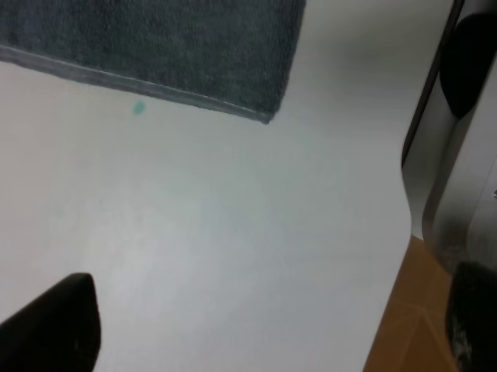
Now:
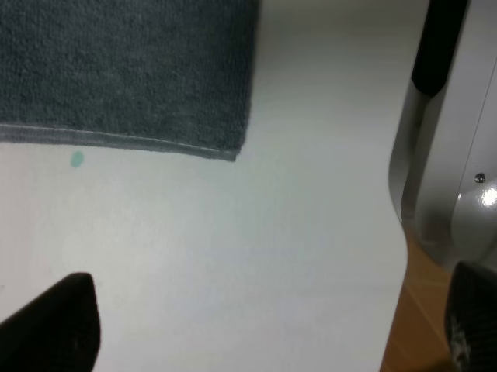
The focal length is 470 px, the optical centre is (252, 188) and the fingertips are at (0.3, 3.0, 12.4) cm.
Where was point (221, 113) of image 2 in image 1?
[262, 80]
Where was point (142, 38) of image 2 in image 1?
[206, 11]
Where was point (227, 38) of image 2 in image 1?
[275, 17]
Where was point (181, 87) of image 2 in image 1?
[232, 55]
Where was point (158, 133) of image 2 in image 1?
[207, 91]
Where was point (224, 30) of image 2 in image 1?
[274, 11]
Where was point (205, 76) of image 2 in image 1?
[252, 47]
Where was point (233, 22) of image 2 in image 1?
[282, 4]
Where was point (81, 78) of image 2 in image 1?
[152, 39]
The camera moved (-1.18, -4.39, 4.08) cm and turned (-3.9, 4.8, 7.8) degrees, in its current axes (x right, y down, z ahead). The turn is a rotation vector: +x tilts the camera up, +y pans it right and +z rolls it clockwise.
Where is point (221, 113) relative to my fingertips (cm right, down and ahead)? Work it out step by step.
In image 1: (262, 80)
Lens distortion: small
Corrected for the turn = (262, 80) rotated by (3.9, -4.8, -7.8) degrees = (205, 48)
Parallax in y = 48 - 113 = -65 px
Pixels from centre = 48 - 188 = -140 px
Depth = (focal length * move down - pixels from centre * move ahead) / parallax = (470 * (-4.39) - (-140) * 4.08) / (-65) = (-2063.3 - (-571.2)) / (-65) = -1492.1 / (-65) = 23.0 cm
Right of the camera = (x - centre x) * depth / focal length = (221 - 252) * 23.0 / 470 = -1.5 cm
Down from the camera = (y - centre y) * depth / focal length = (113 - 188) * 23.0 / 470 = -3.7 cm
Offset = (right, down, depth) - fingertips = (-1.5, -3.7, 23.0) - (0.3, 3.0, 12.4) = (-1.8, -6.7, 10.6) cm
Between the fingers? no
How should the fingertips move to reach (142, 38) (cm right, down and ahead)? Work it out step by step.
In image 1: (206, 11)
Lens distortion: small
Corrected for the turn = (206, 11) rotated by (3.9, -4.8, -7.8) degrees = (137, -18)
Parallax in y = -18 - 38 = -56 px
Pixels from centre = -18 - 188 = -206 px
Depth = (focal length * move down - pixels from centre * move ahead) / parallax = (470 * (-4.39) - (-206) * 4.08) / (-56) = (-2063.3 - (-840.48)) / (-56) = -1222.82 / (-56) = 21.8 cm
Right of the camera = (x - centre x) * depth / focal length = (142 - 252) * 21.8 / 470 = -5.1 cm
Down from the camera = (y - centre y) * depth / focal length = (38 - 188) * 21.8 / 470 = -7.0 cm
Offset = (right, down, depth) - fingertips = (-5.1, -7.0, 21.8) - (0.3, 3.0, 12.4) = (-5.4, -10.0, 9.4) cm
Between the fingers? no
